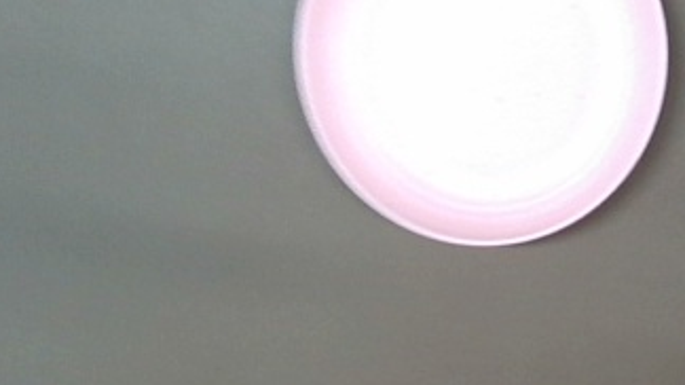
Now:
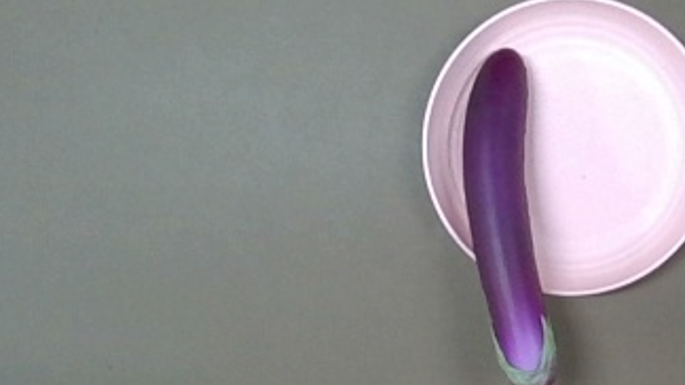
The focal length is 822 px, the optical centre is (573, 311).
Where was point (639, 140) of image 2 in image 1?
[572, 59]
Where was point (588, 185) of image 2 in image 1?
[504, 108]
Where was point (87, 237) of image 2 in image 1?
out of view
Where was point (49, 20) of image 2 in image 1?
out of view
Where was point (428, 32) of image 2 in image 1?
out of view
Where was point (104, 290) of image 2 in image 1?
out of view
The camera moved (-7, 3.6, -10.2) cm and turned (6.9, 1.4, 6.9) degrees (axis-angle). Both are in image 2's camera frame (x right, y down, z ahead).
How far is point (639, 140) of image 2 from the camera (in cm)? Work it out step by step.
Same point in image 1: (572, 59)
Lens distortion: small
Corrected for the turn = (572, 59) rotated by (-6.9, -1.4, -6.9) degrees = (529, 167)
Disparity in x = 529 - 639 = -110 px
Pixels from centre = 529 - 573 = -44 px
Depth = (focal length * move right - pixels from centre * move ahead) / disparity = (822 * (-7) - (-44) * (-10.2)) / (-110) = (-5754 - 448.8) / (-110) = -6202.8 / (-110) = 56.4 cm
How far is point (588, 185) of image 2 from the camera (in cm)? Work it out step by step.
Same point in image 1: (504, 108)
Lens distortion: small
Corrected for the turn = (504, 108) rotated by (-6.9, -1.4, -6.9) degrees = (468, 221)
Disparity in x = 468 - 588 = -120 px
Pixels from centre = 468 - 573 = -105 px
Depth = (focal length * move right - pixels from centre * move ahead) / disparity = (822 * (-7) - (-105) * (-10.2)) / (-120) = (-5754 - 1071) / (-120) = -6825 / (-120) = 56.9 cm
